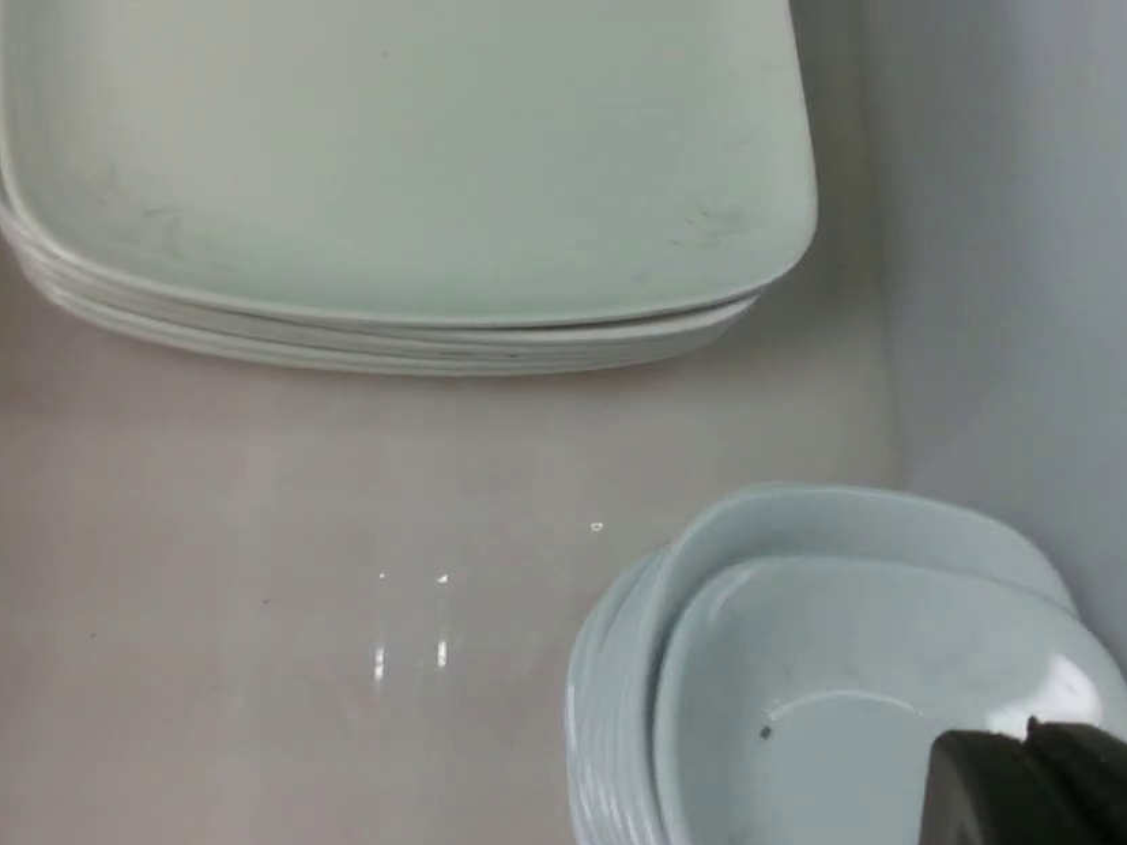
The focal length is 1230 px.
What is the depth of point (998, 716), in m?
0.318
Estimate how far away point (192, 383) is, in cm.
37.2
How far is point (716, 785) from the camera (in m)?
0.311
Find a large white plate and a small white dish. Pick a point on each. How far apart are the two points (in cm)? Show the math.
Large white plate: pixel (532, 165), depth ≈ 36.7 cm
Small white dish: pixel (841, 655), depth ≈ 33.2 cm
Gap in the image plane ≈ 16.5 cm
Depth gap = 36.7 − 33.2 = 3.5 cm
Straight-line distance = √(gap in the image plane² + depth gap²) = √(16.5² + 3.5²) = 16.9 cm
